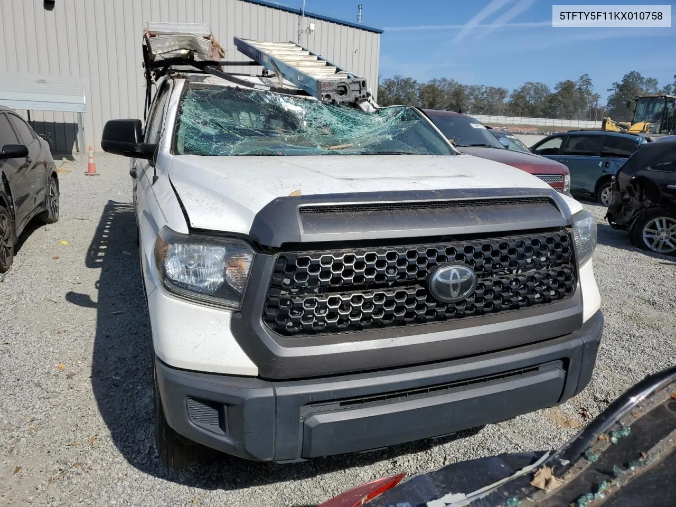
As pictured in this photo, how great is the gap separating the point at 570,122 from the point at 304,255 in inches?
2461

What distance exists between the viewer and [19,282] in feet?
16.8

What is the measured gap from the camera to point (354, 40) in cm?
2153

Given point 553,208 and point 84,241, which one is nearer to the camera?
point 553,208

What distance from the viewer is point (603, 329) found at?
455 cm

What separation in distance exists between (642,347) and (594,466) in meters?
3.21

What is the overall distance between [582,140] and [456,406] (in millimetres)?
11854

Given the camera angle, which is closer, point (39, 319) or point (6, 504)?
point (6, 504)

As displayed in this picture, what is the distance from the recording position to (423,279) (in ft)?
6.79

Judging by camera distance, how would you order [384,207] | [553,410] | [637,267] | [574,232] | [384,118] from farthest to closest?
[637,267] > [384,118] > [553,410] > [574,232] > [384,207]

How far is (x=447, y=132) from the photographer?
353 inches

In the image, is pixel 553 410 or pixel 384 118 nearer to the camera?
pixel 553 410

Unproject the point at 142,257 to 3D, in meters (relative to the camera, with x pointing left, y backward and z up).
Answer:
(1.07, -2.81, -0.02)

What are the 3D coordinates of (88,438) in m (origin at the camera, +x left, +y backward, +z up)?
(1.34, -2.75, -0.99)

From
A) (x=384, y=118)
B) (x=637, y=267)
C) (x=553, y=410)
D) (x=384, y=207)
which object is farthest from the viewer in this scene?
(x=637, y=267)

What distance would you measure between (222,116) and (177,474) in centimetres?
223

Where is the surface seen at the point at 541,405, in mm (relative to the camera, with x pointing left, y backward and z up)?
(-912, -2303, -683)

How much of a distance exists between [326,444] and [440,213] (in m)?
1.02

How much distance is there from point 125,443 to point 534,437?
226 centimetres

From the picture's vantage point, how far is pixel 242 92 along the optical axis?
3783mm

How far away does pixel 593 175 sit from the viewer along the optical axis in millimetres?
11617

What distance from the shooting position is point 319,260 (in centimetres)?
193

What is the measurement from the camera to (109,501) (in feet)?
7.58
